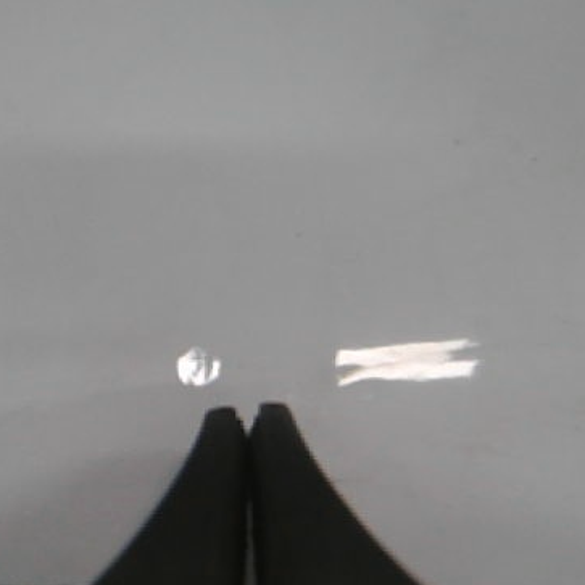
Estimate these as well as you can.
hand move to the board @ 210,170: 0.7 cm left / 3.3 cm up / 4.4 cm forward
